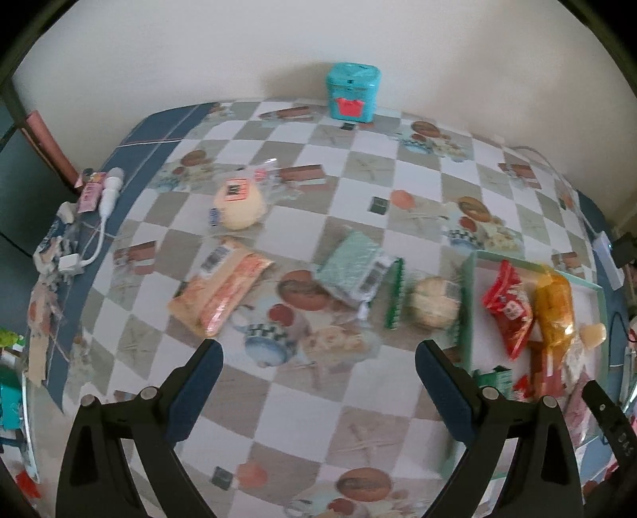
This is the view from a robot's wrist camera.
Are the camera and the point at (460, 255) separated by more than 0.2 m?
Yes.
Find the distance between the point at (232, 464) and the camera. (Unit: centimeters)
Its depth is about 17.0 cm.
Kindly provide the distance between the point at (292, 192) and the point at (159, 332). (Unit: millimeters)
229 mm or so.
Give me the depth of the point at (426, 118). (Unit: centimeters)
It's about 34.7 cm away.
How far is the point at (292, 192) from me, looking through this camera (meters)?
Roughly 0.289 m from the viewpoint.
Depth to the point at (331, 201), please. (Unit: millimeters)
Maybe 280 mm.
